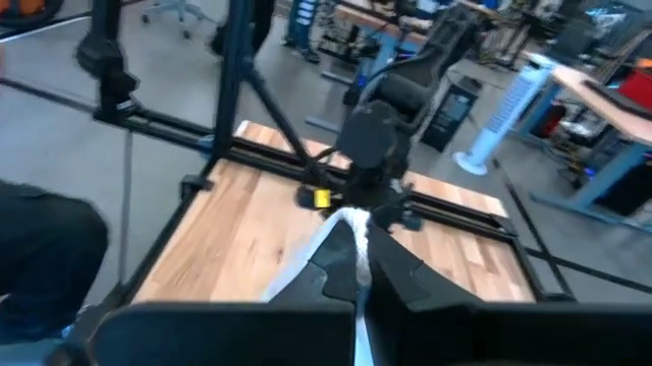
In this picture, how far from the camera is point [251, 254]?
56 cm
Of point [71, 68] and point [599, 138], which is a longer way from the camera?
point [599, 138]
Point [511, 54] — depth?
440 cm
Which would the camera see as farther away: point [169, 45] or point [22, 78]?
point [169, 45]
